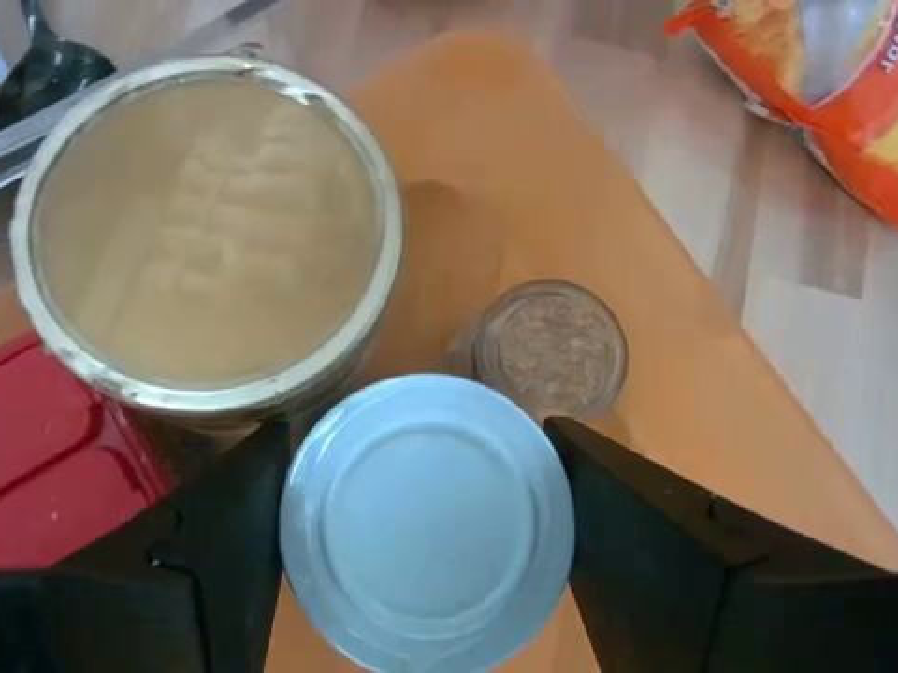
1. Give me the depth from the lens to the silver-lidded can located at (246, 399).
8.9cm
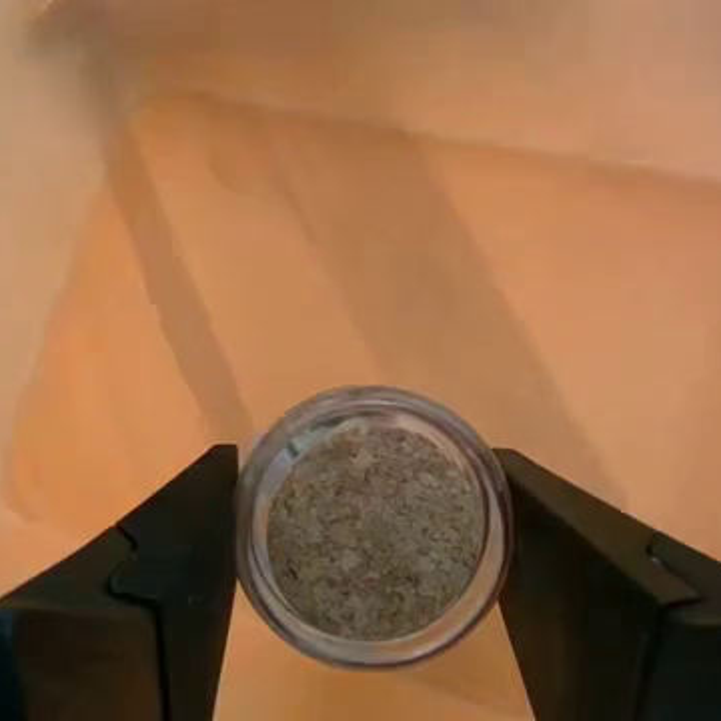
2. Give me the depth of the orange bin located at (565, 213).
20.1cm
